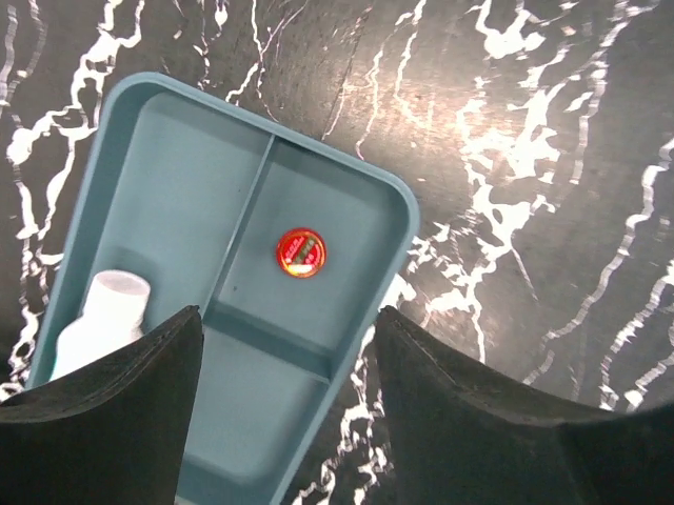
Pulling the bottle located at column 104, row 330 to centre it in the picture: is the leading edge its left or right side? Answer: right
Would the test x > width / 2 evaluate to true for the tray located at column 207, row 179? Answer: no
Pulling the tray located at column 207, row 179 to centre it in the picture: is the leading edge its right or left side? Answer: right
